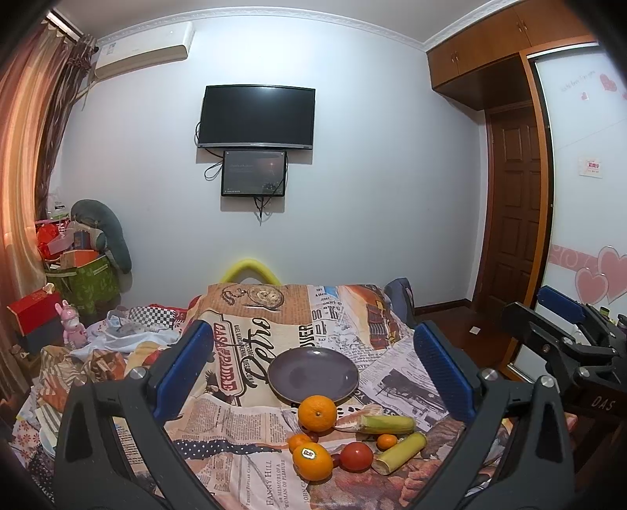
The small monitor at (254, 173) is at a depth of 1.38 metres.
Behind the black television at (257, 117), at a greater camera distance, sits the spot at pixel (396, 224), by 0.45 metres.
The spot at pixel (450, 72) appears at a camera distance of 1.29 metres.
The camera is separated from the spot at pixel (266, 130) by 1.34 metres.
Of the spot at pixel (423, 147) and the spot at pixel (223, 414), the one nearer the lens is the spot at pixel (223, 414).
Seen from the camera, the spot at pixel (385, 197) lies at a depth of 1.69 metres.
